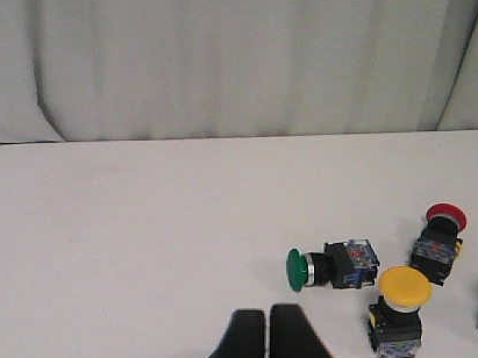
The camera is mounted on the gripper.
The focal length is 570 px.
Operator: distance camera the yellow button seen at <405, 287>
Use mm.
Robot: I'd estimate 420 millimeters.
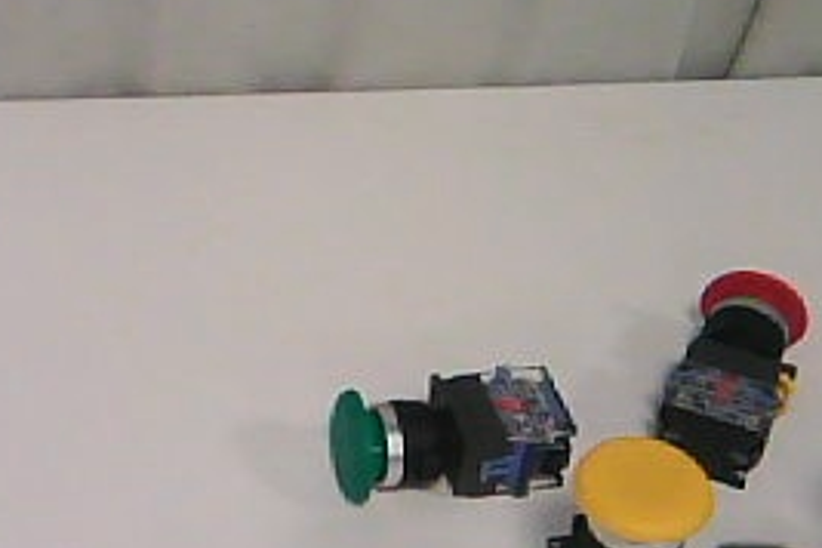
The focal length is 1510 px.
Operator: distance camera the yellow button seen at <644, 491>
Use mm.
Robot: I'd estimate 419 millimeters.
